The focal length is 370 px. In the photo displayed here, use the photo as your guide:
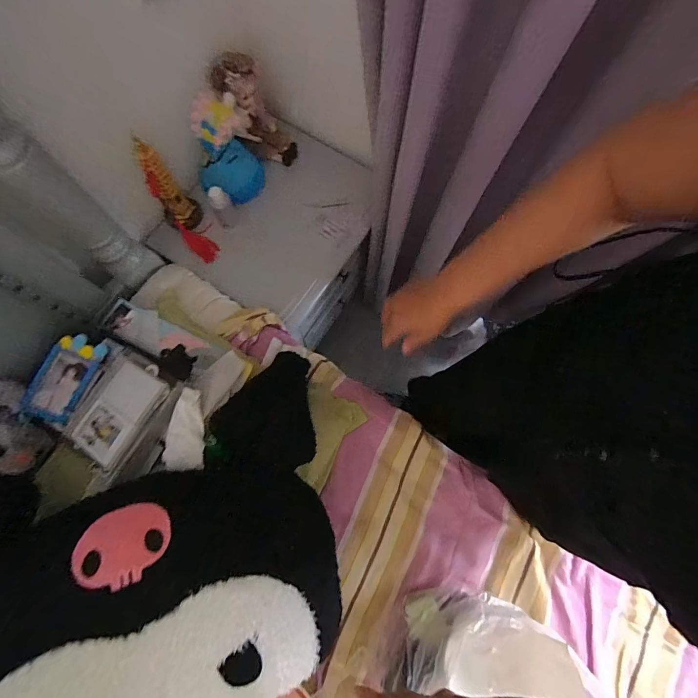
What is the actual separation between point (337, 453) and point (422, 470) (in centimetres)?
15.6

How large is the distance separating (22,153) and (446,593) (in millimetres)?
884

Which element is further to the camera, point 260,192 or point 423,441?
point 260,192

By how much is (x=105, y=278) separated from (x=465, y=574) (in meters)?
0.836

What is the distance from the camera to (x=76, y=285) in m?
0.647

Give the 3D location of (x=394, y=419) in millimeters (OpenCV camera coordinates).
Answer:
(85, 133, 693)

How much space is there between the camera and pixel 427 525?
2.088 ft

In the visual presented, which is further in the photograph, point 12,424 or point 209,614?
point 12,424

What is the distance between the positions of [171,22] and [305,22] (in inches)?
10.10

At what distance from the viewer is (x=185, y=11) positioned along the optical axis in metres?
0.682

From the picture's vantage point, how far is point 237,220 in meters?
0.859

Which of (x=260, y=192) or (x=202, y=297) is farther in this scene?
(x=260, y=192)

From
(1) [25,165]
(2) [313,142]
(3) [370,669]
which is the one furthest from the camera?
(2) [313,142]

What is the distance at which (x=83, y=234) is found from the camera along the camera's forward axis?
61.6 centimetres

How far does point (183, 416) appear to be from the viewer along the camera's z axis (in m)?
0.541

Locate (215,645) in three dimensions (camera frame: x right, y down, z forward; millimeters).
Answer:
(-139, 309, 382)

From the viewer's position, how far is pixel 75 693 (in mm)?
344

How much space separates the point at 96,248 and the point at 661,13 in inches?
32.83

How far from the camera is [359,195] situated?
872 millimetres

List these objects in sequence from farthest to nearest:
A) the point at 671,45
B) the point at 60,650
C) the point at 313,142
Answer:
the point at 313,142
the point at 671,45
the point at 60,650

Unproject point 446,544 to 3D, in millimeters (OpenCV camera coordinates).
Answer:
(168, 337, 629)

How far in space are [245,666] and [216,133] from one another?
83.2 cm

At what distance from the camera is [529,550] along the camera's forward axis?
2.045 feet
